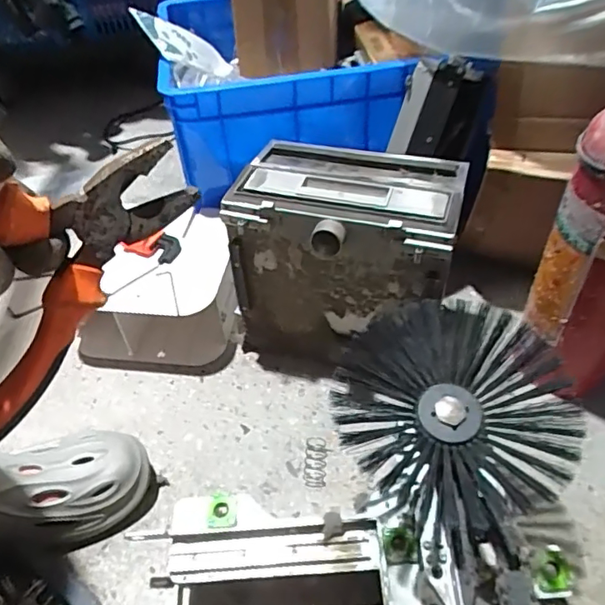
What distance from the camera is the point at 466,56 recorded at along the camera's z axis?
70.9cm

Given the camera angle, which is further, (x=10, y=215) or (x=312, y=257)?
(x=312, y=257)

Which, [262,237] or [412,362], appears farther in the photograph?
[262,237]

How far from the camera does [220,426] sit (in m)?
0.72

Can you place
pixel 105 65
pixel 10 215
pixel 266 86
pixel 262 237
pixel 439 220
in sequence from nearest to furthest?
pixel 10 215 → pixel 439 220 → pixel 262 237 → pixel 266 86 → pixel 105 65

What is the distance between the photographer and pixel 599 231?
558 mm

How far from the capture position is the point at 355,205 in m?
0.63

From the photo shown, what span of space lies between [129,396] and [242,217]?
0.32 metres

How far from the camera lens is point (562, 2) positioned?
607 mm

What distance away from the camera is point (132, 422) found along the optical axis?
2.400 ft

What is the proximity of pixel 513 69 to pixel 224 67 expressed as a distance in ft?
1.83

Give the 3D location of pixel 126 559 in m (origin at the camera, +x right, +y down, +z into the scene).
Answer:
(-0.200, 0.292, 0.609)

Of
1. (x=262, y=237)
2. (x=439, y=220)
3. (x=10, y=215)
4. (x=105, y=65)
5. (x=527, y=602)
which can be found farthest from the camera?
(x=105, y=65)

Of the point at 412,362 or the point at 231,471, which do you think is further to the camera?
the point at 231,471

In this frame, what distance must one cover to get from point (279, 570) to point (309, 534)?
1.73 inches

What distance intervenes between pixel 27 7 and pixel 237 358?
2.570ft

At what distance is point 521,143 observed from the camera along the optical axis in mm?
706

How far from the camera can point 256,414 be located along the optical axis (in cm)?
73.6

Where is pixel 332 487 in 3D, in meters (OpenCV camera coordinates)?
(0.037, 0.227, 0.660)

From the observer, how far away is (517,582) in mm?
455

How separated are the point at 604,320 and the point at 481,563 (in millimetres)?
328

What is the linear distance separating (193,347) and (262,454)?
0.687 feet

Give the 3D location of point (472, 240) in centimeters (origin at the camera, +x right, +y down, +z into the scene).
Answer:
(26.0, -9.5, 82.8)
